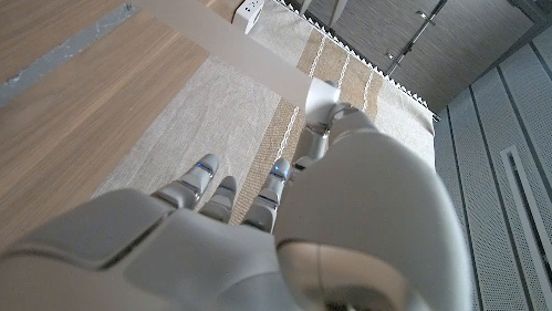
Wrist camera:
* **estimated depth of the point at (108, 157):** 435 mm
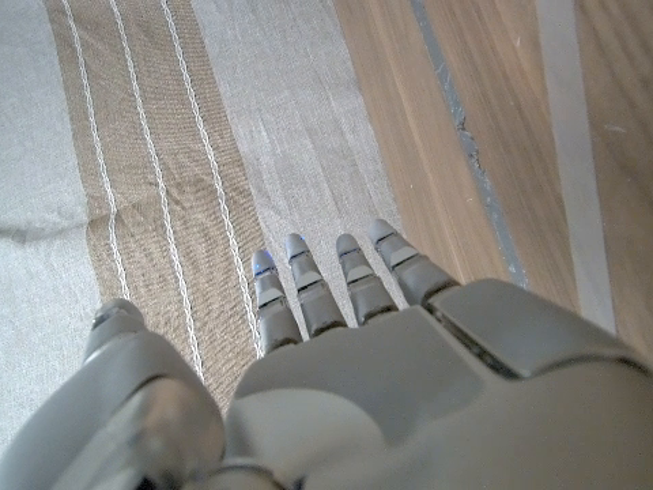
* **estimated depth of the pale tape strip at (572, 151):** 158 mm
